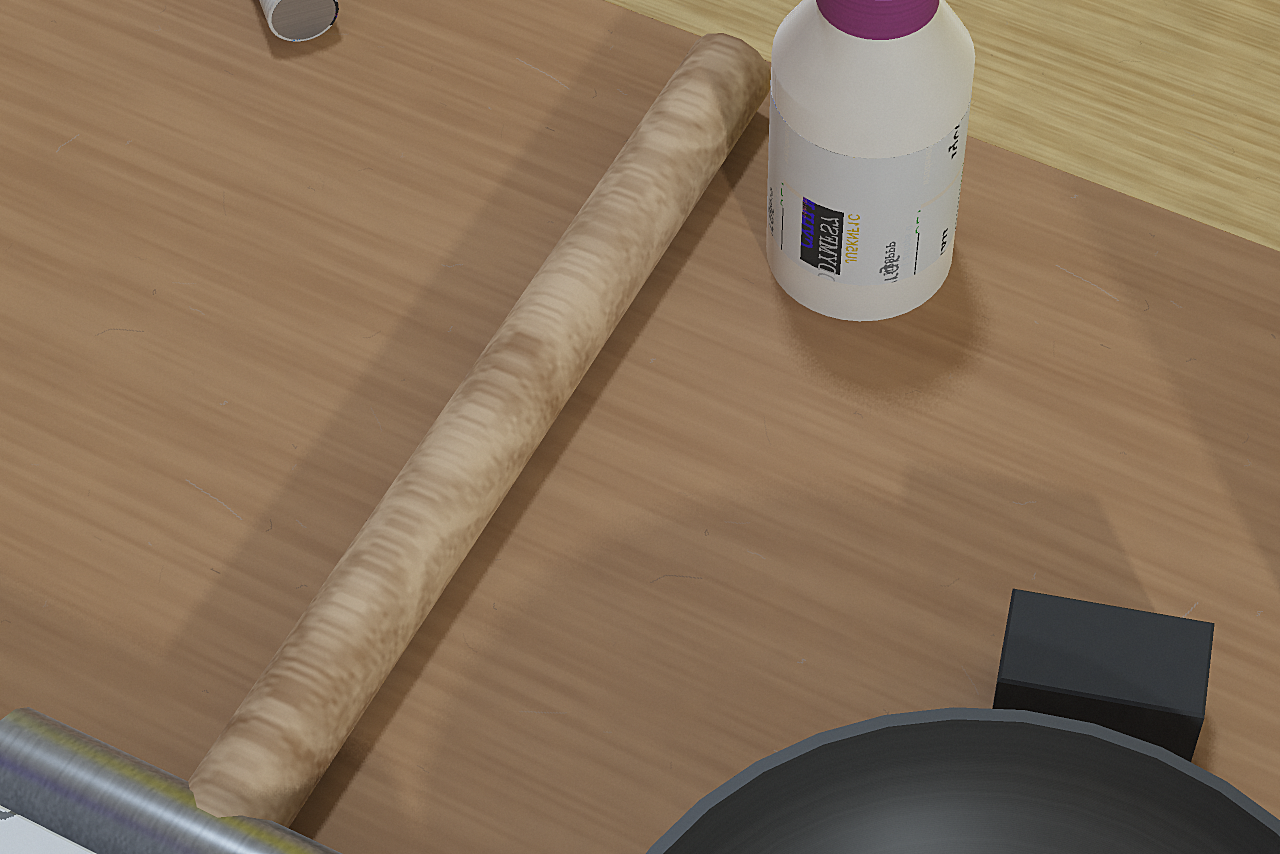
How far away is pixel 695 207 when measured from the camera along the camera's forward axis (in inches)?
28.13

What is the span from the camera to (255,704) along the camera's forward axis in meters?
0.596

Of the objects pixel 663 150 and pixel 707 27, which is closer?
pixel 663 150

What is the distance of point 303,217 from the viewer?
0.715 metres

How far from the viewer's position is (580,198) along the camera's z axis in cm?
71.7

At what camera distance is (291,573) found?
646mm

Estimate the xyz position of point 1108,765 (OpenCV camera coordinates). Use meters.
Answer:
(0.102, 0.073, 0.563)

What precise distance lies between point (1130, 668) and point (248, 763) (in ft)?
0.658

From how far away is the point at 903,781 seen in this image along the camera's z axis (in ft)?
1.875

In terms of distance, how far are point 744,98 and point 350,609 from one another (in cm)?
19.4

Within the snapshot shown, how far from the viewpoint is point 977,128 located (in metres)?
1.803

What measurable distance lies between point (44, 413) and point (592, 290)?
0.481 ft

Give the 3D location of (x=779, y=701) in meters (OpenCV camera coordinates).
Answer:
(0.033, 0.066, 0.621)

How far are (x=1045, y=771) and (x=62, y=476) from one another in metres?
0.263

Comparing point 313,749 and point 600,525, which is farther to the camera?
point 600,525

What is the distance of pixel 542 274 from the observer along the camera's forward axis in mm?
671

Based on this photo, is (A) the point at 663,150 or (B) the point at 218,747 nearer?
(B) the point at 218,747

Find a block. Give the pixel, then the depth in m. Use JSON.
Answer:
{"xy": [1107, 667], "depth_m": 0.590}
